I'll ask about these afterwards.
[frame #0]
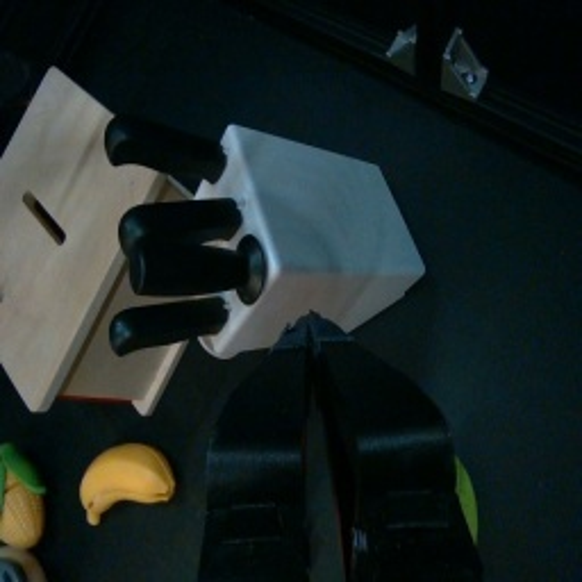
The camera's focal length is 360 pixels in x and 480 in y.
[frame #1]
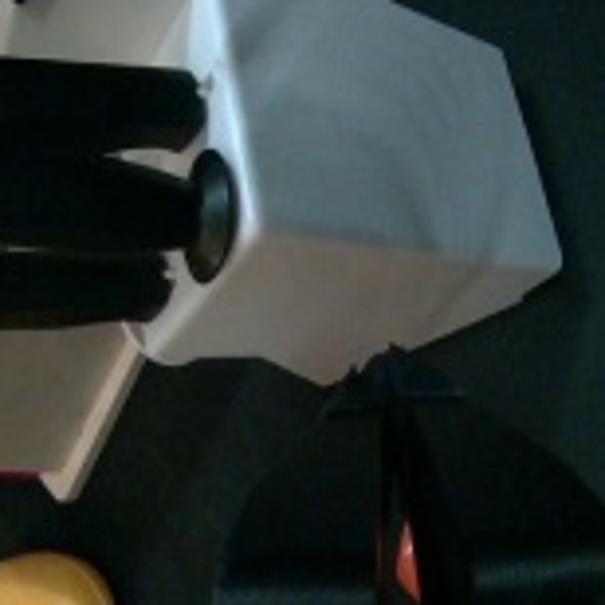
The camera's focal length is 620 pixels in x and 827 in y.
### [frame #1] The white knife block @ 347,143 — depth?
Somewhere near 16.1 centimeters.

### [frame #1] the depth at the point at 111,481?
Close to 30.5 centimeters.

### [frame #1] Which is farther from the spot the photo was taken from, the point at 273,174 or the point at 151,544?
The point at 151,544 is farther.

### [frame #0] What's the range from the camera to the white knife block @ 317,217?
Maybe 18.9 centimeters.

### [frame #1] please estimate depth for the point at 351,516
Somewhere near 8.2 centimeters.

